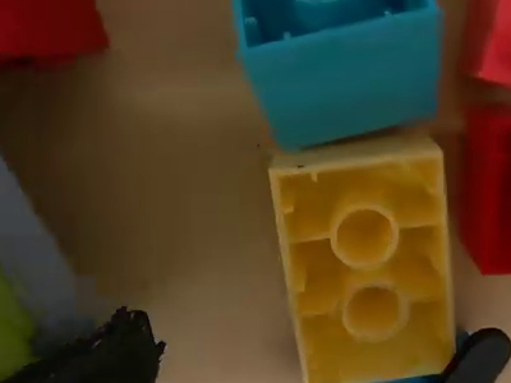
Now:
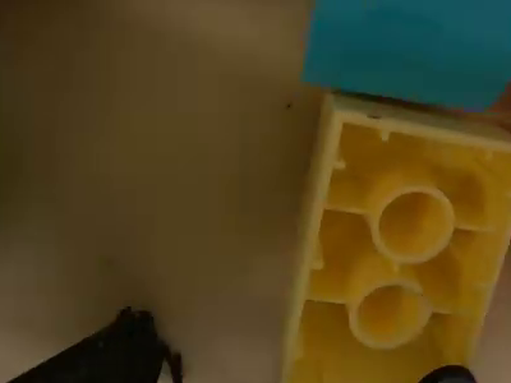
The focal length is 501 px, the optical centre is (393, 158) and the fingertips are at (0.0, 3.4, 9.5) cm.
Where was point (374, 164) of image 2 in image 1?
[325, 192]
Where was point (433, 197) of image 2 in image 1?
[373, 210]
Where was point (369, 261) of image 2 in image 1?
[342, 270]
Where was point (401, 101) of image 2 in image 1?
[347, 138]
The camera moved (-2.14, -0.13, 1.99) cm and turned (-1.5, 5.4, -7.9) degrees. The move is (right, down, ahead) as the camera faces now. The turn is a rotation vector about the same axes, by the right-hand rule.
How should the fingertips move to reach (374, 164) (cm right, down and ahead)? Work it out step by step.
In image 1: (325, 192)
Lens distortion: small
Without the rotation = (325, 192) rotated by (1.5, -5.4, 7.9) degrees = (273, 166)
Parallax in x = 273 - 374 = -101 px
Pixels from centre = 273 - 393 = -120 px
Depth = (focal length · move right - pixels from centre · move ahead) / parallax = (501 · (-2.14) - (-120) · 1.99) / (-101) = (-1072.14 - (-238.8)) / (-101) = -833.34 / (-101) = 8.3 cm
Right of the camera = (x - centre x) · depth / focal length = (374 - 393) · 8.3 / 501 = -0.3 cm
Down from the camera = (y - centre y) · depth / focal length = (164 - 158) · 8.3 / 501 = 0.1 cm
From the fingertips = (right, down, depth) - fingertips = (-0.3, 0.1, 8.3) - (0.0, 3.4, 9.5) = (-0.3, -3.3, -1.2) cm
Would the fingertips close on that exact spot? no
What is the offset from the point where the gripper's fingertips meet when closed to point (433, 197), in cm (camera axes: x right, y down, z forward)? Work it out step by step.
In image 1: (373, 210)
Lens distortion: small
Without the rotation = (373, 210) rotated by (1.5, -5.4, 7.9) degrees = (320, 191)
Parallax in x = 320 - 433 = -113 px
Pixels from centre = 320 - 393 = -73 px
Depth = (focal length · move right - pixels from centre · move ahead) / parallax = (501 · (-2.14) - (-73) · 1.99) / (-113) = (-1072.14 - (-145.27)) / (-113) = -926.87 / (-113) = 8.2 cm
Right of the camera = (x - centre x) · depth / focal length = (433 - 393) · 8.2 / 501 = 0.7 cm
Down from the camera = (y - centre y) · depth / focal length = (197 - 158) · 8.2 / 501 = 0.6 cm
From the fingertips = (right, down, depth) - fingertips = (0.7, 0.6, 8.2) - (0.0, 3.4, 9.5) = (0.7, -2.8, -1.3) cm
Would the fingertips close on that exact spot? no
